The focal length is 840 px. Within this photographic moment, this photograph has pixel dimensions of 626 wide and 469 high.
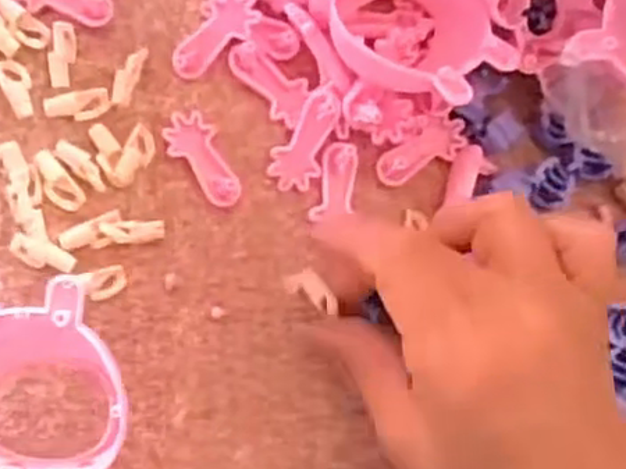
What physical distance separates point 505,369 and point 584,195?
0.140 meters

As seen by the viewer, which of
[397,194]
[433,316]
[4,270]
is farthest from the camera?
[397,194]

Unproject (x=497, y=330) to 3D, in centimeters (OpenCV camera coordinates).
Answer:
(5.4, 2.9, 25.6)

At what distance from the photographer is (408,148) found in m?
0.345

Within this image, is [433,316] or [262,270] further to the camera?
[262,270]

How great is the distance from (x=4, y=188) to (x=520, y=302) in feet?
0.620

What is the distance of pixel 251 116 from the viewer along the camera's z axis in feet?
1.103

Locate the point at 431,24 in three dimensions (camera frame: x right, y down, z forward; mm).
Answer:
(46, -83, 347)

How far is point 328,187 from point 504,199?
0.244ft

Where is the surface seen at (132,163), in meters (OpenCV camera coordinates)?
(-0.069, -0.027, 0.317)

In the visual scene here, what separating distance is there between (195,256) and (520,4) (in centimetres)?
15.7

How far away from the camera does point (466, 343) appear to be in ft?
0.834

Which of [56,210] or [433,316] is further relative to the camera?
[56,210]

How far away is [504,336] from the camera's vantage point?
0.256 metres

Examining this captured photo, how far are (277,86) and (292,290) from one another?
0.080 meters

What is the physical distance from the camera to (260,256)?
331 mm

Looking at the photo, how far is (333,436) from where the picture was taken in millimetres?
327

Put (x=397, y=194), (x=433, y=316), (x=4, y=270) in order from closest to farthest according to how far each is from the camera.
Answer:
(x=433, y=316) < (x=4, y=270) < (x=397, y=194)

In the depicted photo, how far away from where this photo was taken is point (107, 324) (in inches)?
12.29

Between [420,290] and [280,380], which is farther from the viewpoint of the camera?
[280,380]

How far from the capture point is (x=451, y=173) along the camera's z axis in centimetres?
34.8

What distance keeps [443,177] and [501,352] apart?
0.364 ft

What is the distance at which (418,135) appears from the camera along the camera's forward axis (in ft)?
1.133
